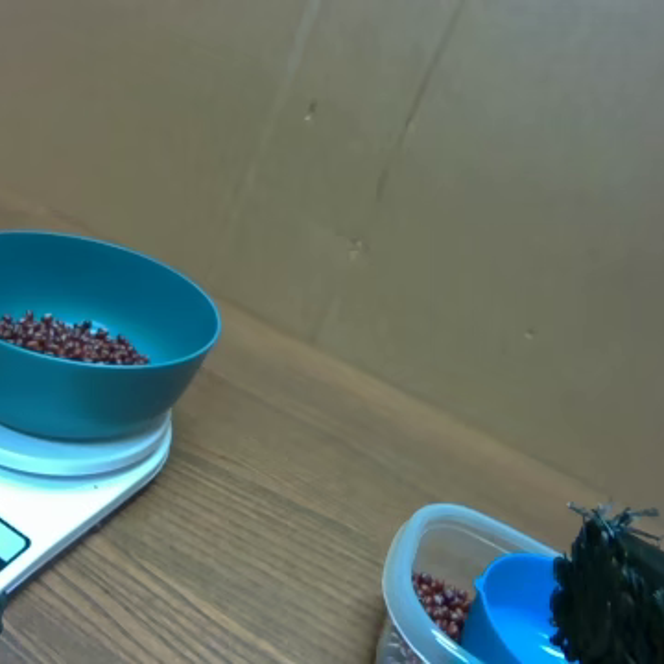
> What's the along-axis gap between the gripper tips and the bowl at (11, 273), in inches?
12.0 inches
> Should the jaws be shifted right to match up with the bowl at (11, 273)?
No
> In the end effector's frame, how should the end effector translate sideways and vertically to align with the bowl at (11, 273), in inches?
Left: 7.2 inches and down: 2.4 inches
